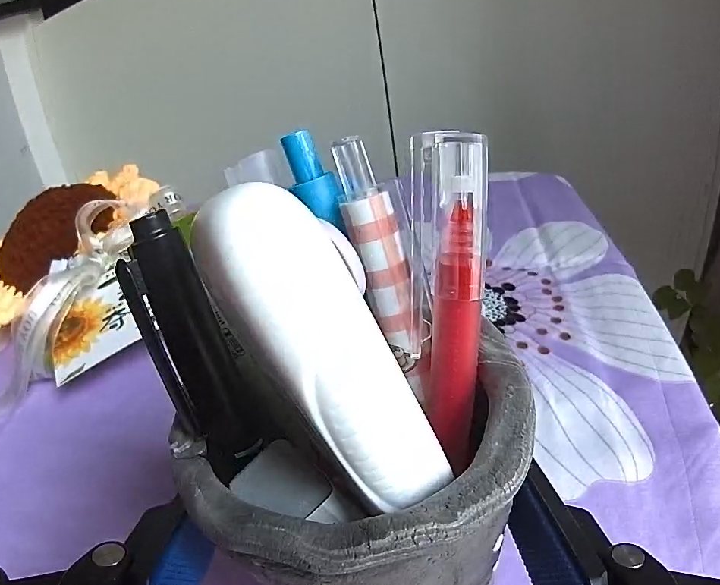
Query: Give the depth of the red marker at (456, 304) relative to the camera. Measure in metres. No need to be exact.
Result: around 0.09 m
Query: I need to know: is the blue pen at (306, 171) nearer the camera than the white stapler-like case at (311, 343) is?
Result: no
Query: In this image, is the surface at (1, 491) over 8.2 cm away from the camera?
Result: yes
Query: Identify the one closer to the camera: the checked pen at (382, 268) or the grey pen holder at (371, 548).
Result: the grey pen holder
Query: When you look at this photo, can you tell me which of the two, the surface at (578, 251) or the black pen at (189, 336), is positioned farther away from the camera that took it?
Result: the surface at (578, 251)
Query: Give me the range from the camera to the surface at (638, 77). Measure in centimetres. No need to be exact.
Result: around 52 cm
